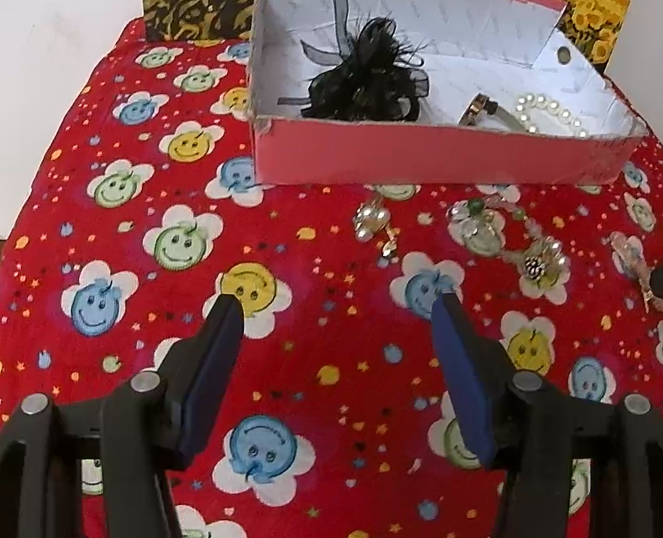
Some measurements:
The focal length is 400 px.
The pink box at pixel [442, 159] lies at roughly 20.7 cm from the camera.
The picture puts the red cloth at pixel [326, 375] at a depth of 16.7 cm.
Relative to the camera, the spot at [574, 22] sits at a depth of 29.0 cm.
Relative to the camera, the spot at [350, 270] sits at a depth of 19.4 cm.
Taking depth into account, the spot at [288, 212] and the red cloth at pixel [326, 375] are 8.8 cm apart.
